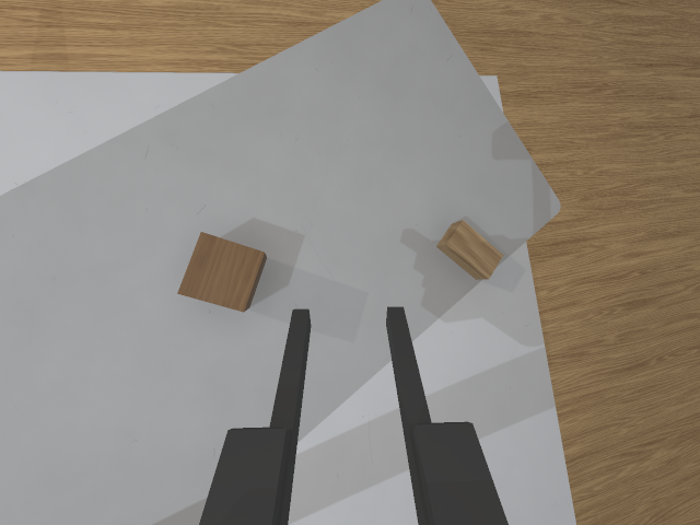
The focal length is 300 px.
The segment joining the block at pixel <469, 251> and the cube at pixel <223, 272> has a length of 24.3 cm.
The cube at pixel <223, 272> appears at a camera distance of 23.5 cm.
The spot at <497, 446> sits 33.5 cm from the camera.
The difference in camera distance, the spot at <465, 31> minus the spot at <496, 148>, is 93.2 cm.
